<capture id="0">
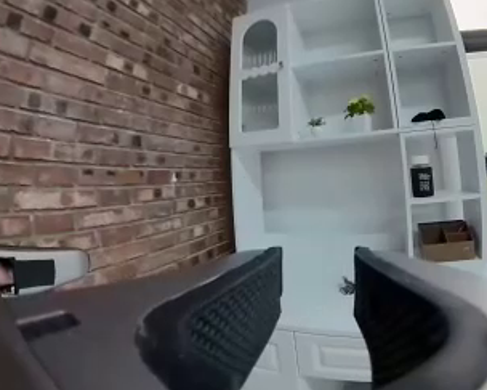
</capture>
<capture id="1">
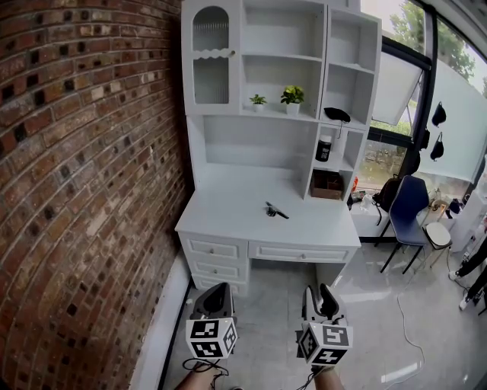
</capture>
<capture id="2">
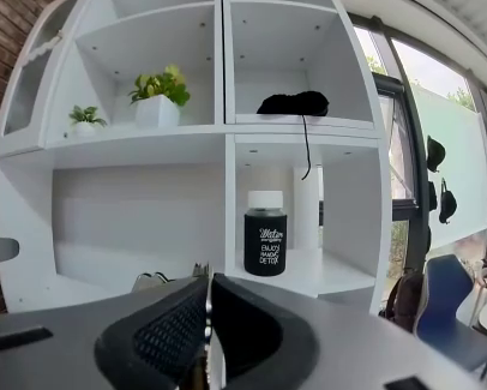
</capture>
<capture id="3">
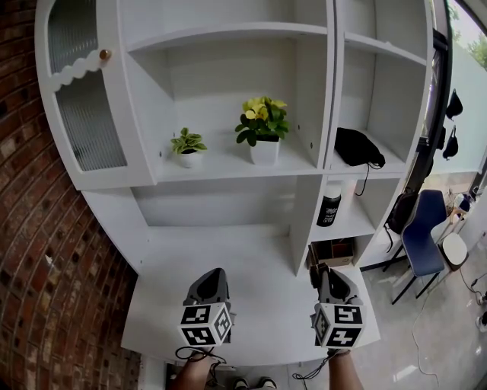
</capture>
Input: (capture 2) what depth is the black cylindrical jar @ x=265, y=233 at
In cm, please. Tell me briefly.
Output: About 31 cm.
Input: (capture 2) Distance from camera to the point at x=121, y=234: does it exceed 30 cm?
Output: yes
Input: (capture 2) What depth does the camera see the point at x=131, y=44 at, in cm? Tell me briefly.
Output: Roughly 33 cm from the viewpoint.
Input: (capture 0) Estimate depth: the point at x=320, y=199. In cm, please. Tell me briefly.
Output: 119 cm.
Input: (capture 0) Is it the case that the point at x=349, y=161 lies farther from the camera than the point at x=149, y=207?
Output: yes
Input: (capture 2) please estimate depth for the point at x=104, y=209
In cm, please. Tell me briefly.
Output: Somewhere near 56 cm.
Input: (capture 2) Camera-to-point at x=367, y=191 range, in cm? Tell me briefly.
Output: 32 cm.
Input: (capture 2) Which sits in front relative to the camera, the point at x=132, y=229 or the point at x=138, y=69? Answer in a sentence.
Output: It's the point at x=138, y=69.
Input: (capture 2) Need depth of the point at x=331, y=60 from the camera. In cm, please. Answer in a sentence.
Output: The point at x=331, y=60 sits about 37 cm away.
